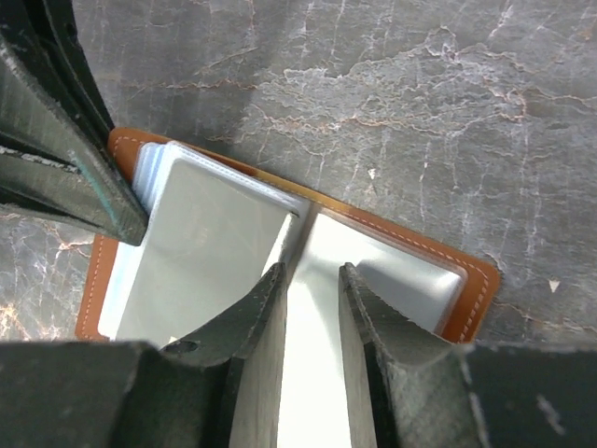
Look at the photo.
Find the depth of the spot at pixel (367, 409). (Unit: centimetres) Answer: 7.1 centimetres
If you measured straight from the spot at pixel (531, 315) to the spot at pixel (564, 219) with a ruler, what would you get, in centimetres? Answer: 3.2 centimetres
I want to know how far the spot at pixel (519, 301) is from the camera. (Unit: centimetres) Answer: 12.8 centimetres
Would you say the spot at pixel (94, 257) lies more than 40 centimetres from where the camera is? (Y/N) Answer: N
